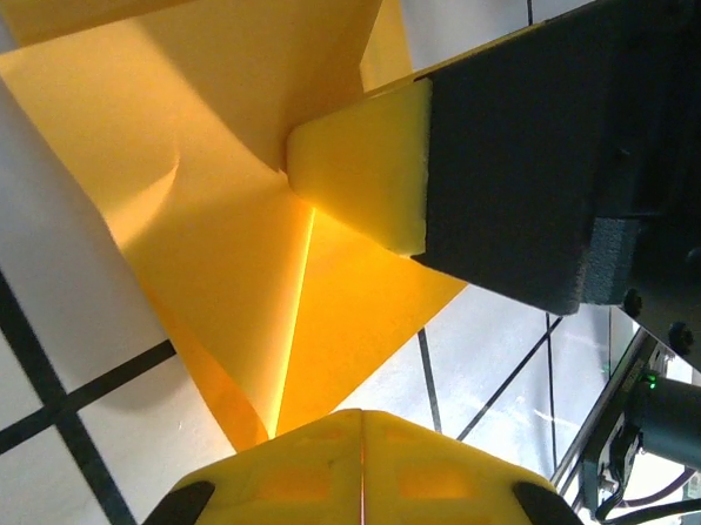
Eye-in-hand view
Q1. What is the direct line distance between the point at column 27, row 495 and the point at column 295, row 46 in inches?
A1. 4.1 inches

Q2. Distance of the point at column 462, row 68 from the lens in inches?
A2. 3.2 inches

Q3. ok so the point at column 382, row 324 and the point at column 678, row 449, which one is further away from the camera in this shot
A3. the point at column 678, row 449

Q4. Checking: how far is the point at column 449, row 419 from my camera right now in inches?
A4. 7.2 inches

Q5. The point at column 27, row 495 or the point at column 295, row 46: which one is farther away from the camera?
A5. the point at column 295, row 46

Q6. Report the depth value at the point at column 676, row 216. Use inches.
A6. 3.5 inches

